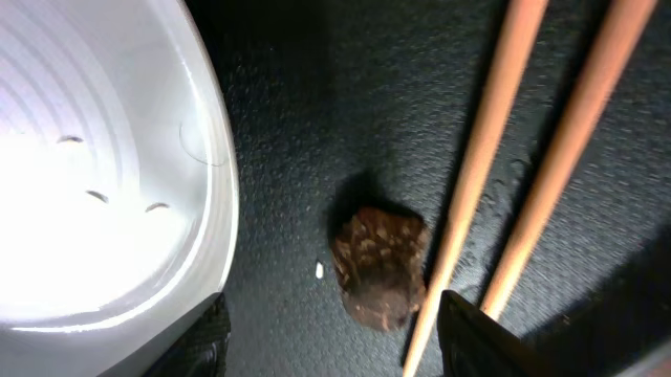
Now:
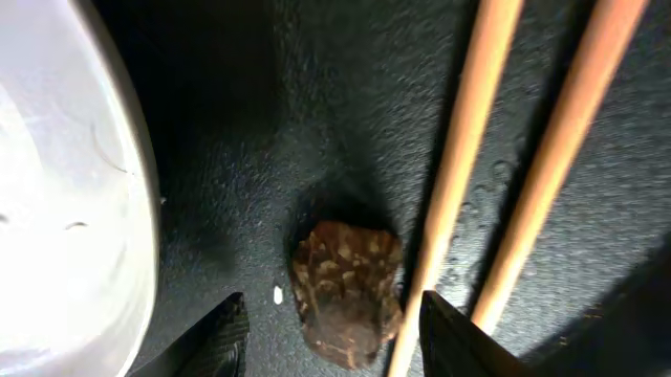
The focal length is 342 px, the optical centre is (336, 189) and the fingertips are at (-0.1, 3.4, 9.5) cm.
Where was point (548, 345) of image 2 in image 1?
[554, 323]
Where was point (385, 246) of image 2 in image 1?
[414, 229]
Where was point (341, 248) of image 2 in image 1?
[379, 230]
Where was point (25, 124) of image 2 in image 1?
[129, 124]
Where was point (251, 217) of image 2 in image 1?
[301, 203]
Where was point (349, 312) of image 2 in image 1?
[386, 281]
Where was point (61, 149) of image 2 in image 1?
[154, 145]
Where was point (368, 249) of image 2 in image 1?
[401, 231]
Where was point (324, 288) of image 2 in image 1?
[364, 262]
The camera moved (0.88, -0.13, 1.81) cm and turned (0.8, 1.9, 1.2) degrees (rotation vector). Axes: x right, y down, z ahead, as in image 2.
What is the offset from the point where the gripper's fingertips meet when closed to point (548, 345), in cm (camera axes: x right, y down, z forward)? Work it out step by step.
Same point in image 1: (554, 323)
Lens distortion: small
Without the rotation = (554, 323) rotated by (-0.8, -1.9, -1.2) degrees = (542, 321)
Disparity in y = 321 − 345 = -24 px
Pixels from centre = 321 − 189 = 132 px
Depth = (focal length × move down − pixels from centre × move ahead) ÷ disparity = (342 × (-0.13) − 132 × 1.81) ÷ (-24) = (-44.46 − 238.92) ÷ (-24) = -283.38 ÷ (-24) = 11.8 cm
Right of the camera = (x − centre x) × depth ÷ focal length = (548 − 336) × 11.8 ÷ 342 = 7.3 cm
Down from the camera = (y − centre y) × depth ÷ focal length = (345 − 189) × 11.8 ÷ 342 = 5.4 cm
From the fingertips = (right, down, depth) − fingertips = (7.3, 5.4, 11.8) − (-0.1, 3.4, 9.5) = (7.4, 2.0, 2.3) cm
Would closing now pinch that exact spot? no
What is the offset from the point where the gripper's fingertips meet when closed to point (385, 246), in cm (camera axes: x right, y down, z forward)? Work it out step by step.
Same point in image 1: (414, 229)
Lens distortion: small
Without the rotation = (414, 229) rotated by (-0.8, -1.9, -1.2) degrees = (403, 232)
Disparity in x = 403 − 385 = 18 px
Pixels from centre = 403 − 336 = 67 px
Depth = (focal length × move right − pixels from centre × move ahead) ÷ disparity = (342 × 0.88 − 67 × 1.81) ÷ 18 = (300.96 − 121.27) ÷ 18 = 179.69 ÷ 18 = 10.0 cm
Right of the camera = (x − centre x) × depth ÷ focal length = (385 − 336) × 10.0 ÷ 342 = 1.4 cm
Down from the camera = (y − centre y) × depth ÷ focal length = (246 − 189) × 10.0 ÷ 342 = 1.7 cm
From the fingertips = (right, down, depth) − fingertips = (1.4, 1.7, 10.0) − (-0.1, 3.4, 9.5) = (1.5, -1.7, 0.5) cm
Would closing now pinch that exact spot? maybe
